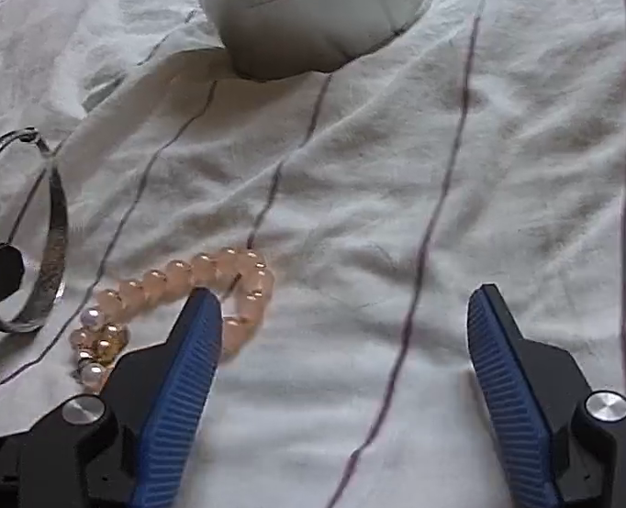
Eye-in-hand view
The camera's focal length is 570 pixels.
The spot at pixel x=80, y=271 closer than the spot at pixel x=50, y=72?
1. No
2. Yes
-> 2.
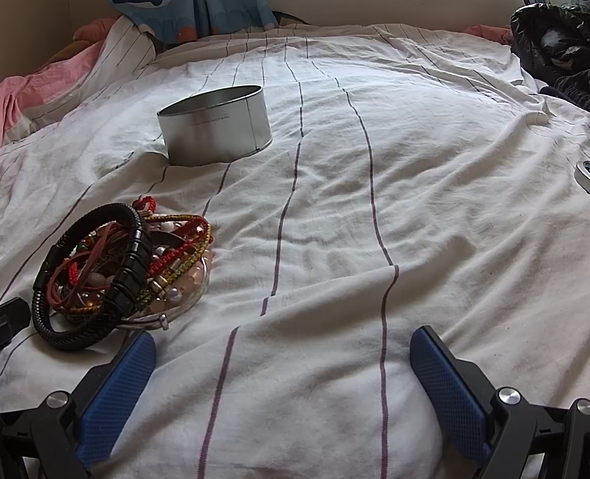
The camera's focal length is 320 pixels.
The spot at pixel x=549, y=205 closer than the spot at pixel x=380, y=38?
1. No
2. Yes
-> 2.
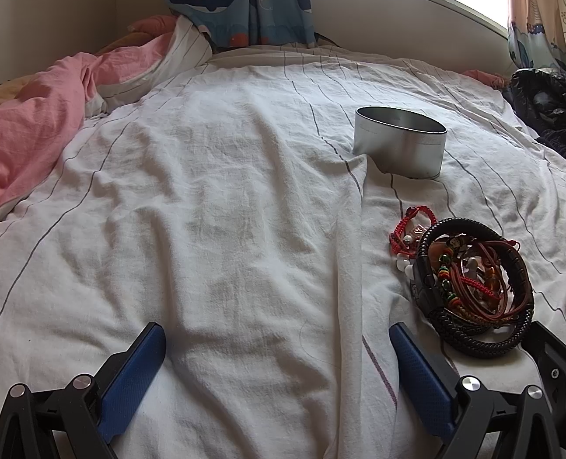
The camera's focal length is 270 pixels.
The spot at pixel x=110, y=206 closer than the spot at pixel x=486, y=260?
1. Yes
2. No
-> 2.
